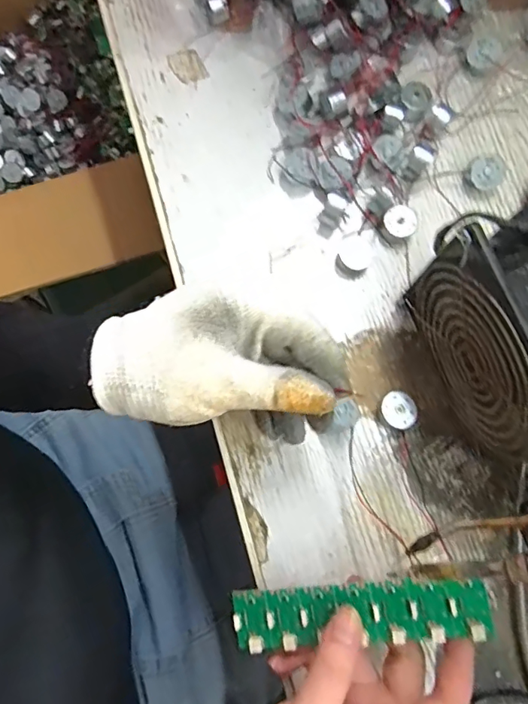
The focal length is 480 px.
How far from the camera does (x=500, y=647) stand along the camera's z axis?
30.2 centimetres

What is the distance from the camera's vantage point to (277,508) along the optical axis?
31.8 cm

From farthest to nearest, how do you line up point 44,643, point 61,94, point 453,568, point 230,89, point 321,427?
point 61,94 → point 230,89 → point 44,643 → point 321,427 → point 453,568

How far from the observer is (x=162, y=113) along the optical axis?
0.367 metres

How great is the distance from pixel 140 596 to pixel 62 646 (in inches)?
3.01

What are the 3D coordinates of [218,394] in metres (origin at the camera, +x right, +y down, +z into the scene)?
(-0.023, 0.021, 0.240)

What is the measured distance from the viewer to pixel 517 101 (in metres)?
0.361

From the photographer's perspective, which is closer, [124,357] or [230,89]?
[124,357]

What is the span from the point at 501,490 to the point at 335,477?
4.29 inches

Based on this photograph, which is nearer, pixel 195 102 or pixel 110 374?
pixel 110 374

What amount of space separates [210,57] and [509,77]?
0.224 meters

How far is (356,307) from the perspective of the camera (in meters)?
0.343

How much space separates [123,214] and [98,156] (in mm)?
85

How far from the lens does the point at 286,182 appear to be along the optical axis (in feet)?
1.166

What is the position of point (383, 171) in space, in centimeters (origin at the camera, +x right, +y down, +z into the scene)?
(8.6, -13.0, 34.9)

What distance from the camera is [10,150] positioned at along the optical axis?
0.599 m

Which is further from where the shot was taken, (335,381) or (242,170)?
(242,170)

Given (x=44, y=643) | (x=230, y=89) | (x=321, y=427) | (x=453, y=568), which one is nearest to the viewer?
(x=453, y=568)

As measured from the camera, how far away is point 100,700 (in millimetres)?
360

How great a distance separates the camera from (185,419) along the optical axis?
248 mm

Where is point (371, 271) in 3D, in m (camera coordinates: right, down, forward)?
(0.078, -0.058, 0.347)

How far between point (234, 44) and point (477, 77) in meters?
0.187

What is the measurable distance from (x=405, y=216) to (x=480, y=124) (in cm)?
10.4
